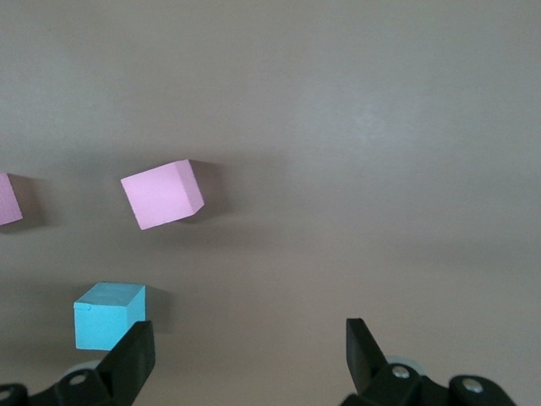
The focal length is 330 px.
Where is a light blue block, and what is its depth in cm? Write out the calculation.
Pixel: (108, 315)
Endpoints: (73, 316), (146, 316)
Apparent span = 146 - 73 = 73 px
True span ≈ 8.5 cm
Distance = focal length * true span / apparent span = 330 * 8.5 / 73 = 38.4 cm
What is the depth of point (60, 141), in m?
0.394
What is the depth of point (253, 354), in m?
0.446
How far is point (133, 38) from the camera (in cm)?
37.1
